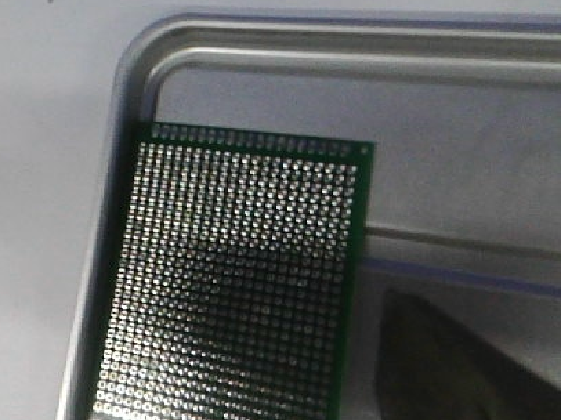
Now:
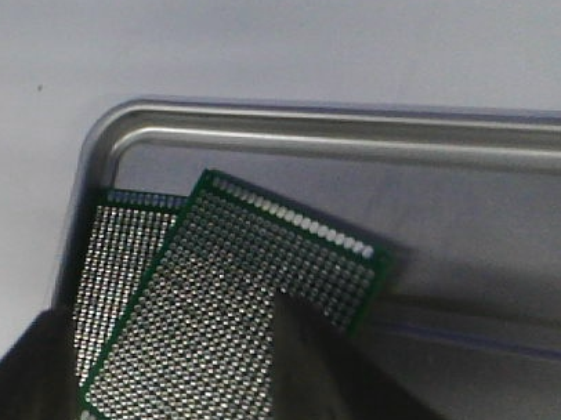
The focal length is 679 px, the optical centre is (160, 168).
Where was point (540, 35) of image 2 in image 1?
out of view
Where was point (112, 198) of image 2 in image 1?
[157, 133]
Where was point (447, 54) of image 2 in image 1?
out of view
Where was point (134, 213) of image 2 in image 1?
[186, 151]
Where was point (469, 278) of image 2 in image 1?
out of view
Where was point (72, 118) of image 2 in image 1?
[96, 36]
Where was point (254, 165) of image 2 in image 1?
[332, 91]
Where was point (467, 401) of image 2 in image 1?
out of view
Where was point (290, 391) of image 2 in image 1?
on the gripper
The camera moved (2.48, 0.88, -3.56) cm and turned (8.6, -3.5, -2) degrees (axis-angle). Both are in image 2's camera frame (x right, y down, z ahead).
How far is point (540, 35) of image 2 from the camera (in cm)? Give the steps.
Same point in image 1: out of view, so can't triangulate
Depth by eye ≈ 18.6 cm
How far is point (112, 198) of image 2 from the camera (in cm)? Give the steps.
Same point in image 1: (157, 133)
Lens distortion: small
With the camera's turn undone = (157, 133) rotated by (-8.6, 3.5, 2) degrees = (198, 236)
Shift in x = 198 - 112 = 86 px
Pixels from centre = 198 - 160 = 38 px
Depth = (focal length * move right - pixels from centre * move ahead) / shift = (679 * 2.48 - 38 * (-3.56)) / 86 = (1683.92 - (-135.28)) / 86 = 1819.2 / 86 = 21.2 cm
